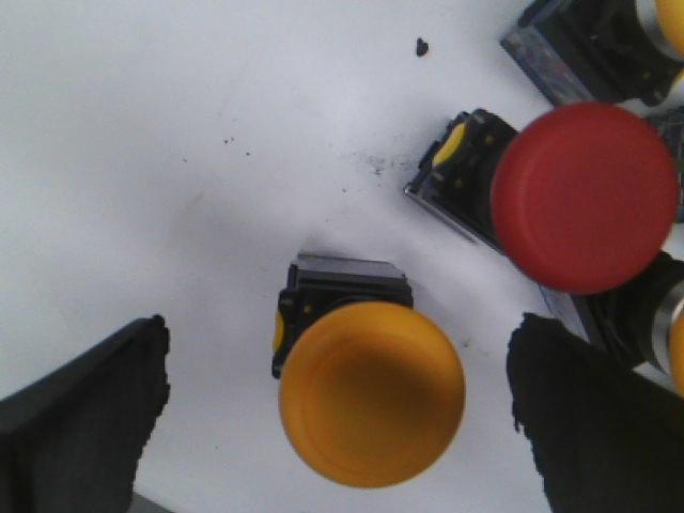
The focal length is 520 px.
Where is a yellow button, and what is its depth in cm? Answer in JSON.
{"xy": [374, 382], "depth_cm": 10.4}
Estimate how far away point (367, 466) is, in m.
0.106
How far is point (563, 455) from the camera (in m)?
0.091
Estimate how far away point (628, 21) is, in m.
0.119
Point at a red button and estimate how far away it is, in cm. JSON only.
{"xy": [585, 189], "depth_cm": 10.4}
